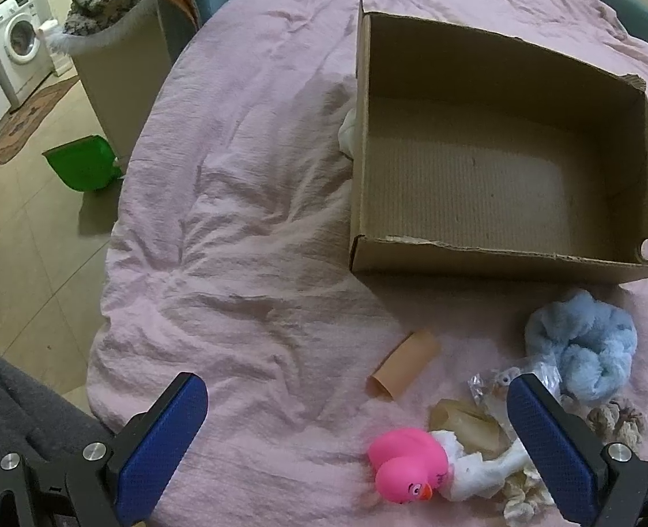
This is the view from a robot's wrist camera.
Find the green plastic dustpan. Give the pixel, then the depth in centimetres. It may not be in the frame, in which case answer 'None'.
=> <81, 161>, 87.4 cm
